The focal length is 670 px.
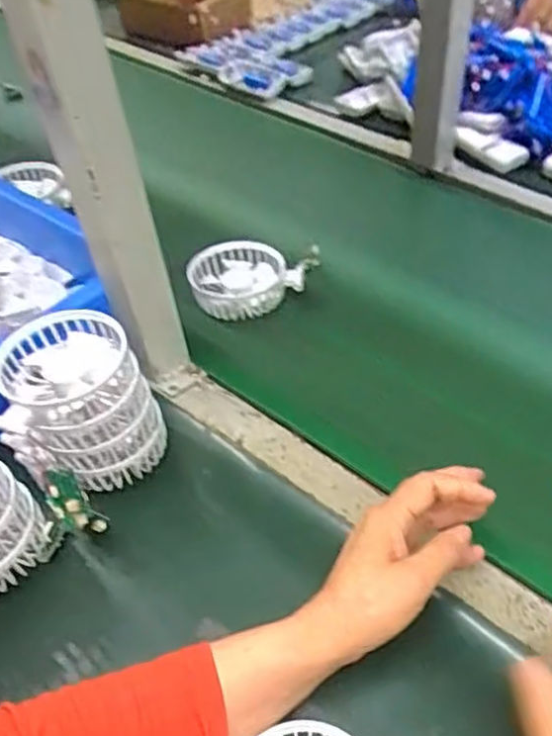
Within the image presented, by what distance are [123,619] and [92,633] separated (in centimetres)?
2.2

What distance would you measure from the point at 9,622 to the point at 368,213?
2.002ft

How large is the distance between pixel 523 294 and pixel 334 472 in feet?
0.992

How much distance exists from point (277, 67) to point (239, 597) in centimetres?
82.7

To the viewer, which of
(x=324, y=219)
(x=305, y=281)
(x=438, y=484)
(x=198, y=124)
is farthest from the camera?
(x=198, y=124)

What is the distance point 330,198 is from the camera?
2.867 feet

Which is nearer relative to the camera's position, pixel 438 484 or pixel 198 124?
pixel 438 484

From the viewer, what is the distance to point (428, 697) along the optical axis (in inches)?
14.57

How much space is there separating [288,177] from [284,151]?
58 millimetres

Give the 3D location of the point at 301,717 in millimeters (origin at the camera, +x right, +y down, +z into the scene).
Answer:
(14, 209, 363)

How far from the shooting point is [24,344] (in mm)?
526

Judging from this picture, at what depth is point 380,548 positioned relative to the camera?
1.240 ft

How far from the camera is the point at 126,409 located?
0.510 m

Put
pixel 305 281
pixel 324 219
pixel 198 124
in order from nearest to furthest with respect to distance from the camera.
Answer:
pixel 305 281, pixel 324 219, pixel 198 124

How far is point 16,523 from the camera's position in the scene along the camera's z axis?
459 millimetres

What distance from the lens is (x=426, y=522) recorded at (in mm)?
439

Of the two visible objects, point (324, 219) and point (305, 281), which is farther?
point (324, 219)

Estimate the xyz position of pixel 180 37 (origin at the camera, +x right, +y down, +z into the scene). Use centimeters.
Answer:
(-15.0, -52.5, 129.4)

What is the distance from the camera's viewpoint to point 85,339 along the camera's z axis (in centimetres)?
53.2

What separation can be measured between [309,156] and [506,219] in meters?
0.285

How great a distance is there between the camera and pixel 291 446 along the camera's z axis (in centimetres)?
53.9

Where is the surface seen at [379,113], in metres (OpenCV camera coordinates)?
(0.142, -0.319, 0.976)

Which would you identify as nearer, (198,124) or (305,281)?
(305,281)
